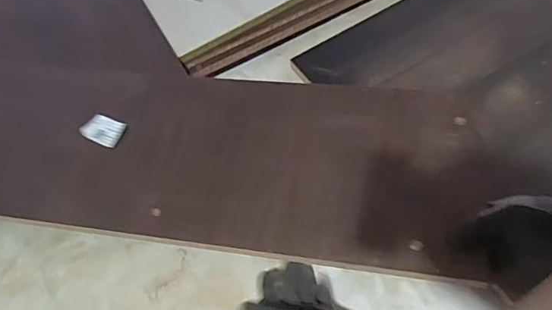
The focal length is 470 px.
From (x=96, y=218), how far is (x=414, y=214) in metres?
0.392

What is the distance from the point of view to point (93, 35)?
2.543 feet

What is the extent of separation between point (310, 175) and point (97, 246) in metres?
0.356

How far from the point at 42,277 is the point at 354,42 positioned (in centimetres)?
64.6

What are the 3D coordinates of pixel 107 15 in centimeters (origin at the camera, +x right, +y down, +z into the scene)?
(-27.9, -23.2, 80.4)

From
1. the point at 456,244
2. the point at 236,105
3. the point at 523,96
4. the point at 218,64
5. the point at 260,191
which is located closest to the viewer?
the point at 456,244

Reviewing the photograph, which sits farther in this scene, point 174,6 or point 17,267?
point 174,6

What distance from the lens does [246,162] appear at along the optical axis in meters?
0.617

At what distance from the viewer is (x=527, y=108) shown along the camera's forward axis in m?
0.751

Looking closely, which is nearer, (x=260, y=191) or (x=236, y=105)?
(x=260, y=191)

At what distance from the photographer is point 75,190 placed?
63.3 centimetres

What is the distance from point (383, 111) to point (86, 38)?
0.489m

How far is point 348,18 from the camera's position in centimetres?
94.2

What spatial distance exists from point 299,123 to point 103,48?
1.163 feet

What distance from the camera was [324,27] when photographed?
36.68 inches

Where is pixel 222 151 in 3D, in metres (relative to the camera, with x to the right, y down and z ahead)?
(-0.072, -0.004, 0.633)

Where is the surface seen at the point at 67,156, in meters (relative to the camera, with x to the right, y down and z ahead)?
(-0.289, 0.003, 0.668)

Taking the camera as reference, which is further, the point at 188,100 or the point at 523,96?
the point at 523,96

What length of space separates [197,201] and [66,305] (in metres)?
0.262

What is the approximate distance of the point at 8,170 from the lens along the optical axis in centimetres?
66.4

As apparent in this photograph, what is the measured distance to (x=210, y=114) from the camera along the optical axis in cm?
66.4

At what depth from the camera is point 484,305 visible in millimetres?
622

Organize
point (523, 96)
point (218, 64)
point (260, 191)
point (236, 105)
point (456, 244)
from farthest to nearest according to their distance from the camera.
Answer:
point (218, 64) → point (523, 96) → point (236, 105) → point (260, 191) → point (456, 244)
